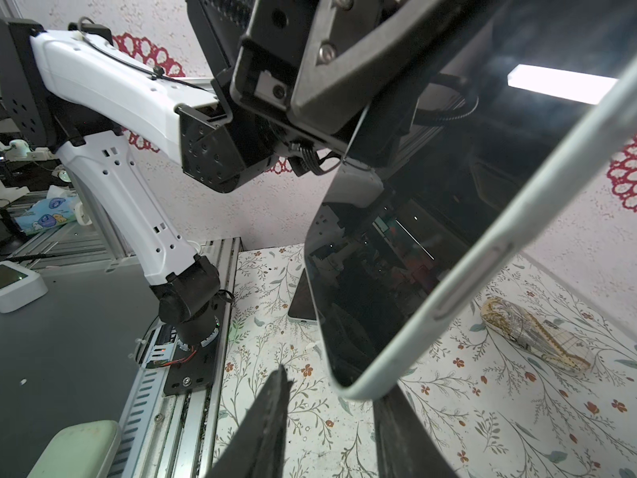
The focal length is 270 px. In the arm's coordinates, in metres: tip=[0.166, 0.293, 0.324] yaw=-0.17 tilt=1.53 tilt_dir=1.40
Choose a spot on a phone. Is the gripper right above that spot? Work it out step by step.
Phone: at (484, 155)
Spot straight below the gripper: (329, 384)
Gap right in the picture ~ 0.033 m
Gap up in the picture ~ -0.003 m
Picture right, in the arm's axes = (cos(yaw), sin(yaw)) = (cos(-0.17), sin(-0.17)) = (0.986, -0.169)
Picture up, in the arm's axes = (-sin(yaw), cos(yaw)) = (0.169, 0.986)
Move = gap right * picture right + gap up * picture up = 0.033 * (0.986, -0.169) + (-0.003) * (0.169, 0.986) = (0.032, -0.009) m
New position = tip + move = (0.166, 0.293) + (0.032, -0.009) = (0.198, 0.284) m
Length of the move = sqrt(0.032**2 + (-0.009)**2) = 0.033 m
Lined up (within 0.02 m)? 0.033 >= 0.02, so no
